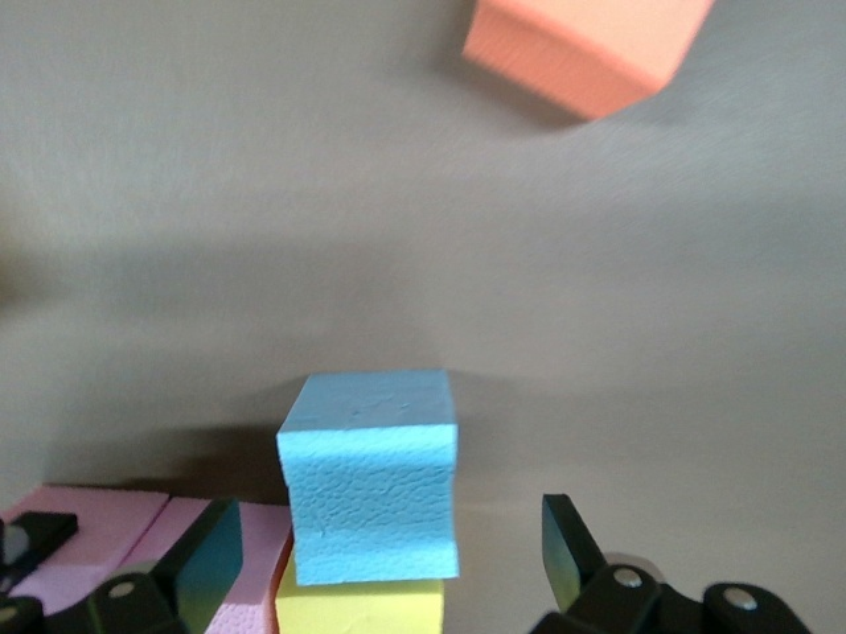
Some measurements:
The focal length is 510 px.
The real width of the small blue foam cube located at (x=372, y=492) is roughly 55 millimetres.
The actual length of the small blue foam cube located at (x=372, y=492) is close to 80 millimetres.
